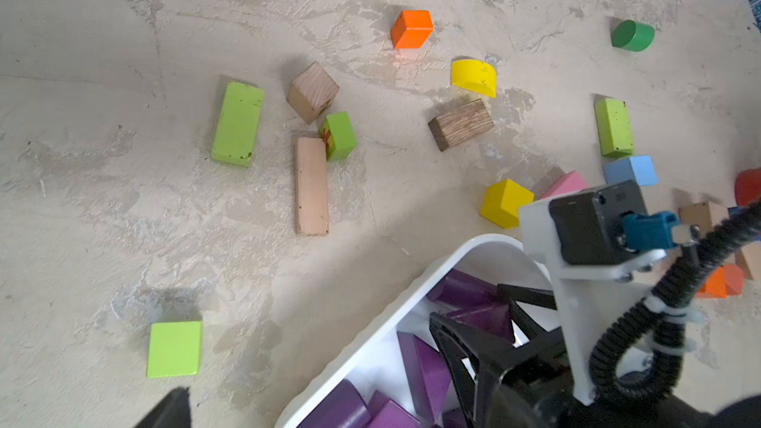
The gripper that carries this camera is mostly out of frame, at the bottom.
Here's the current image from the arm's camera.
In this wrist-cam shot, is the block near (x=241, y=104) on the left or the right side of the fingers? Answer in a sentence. The answer is left.
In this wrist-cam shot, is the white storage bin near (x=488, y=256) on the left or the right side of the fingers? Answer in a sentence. The answer is right.
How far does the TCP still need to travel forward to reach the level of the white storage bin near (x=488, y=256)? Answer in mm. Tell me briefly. 170 mm ahead.
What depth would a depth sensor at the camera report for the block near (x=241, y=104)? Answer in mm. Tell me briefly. Somewhere near 287 mm.
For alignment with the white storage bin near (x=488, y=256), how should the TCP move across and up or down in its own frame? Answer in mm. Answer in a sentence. Move 113 mm to the right and 79 mm down.
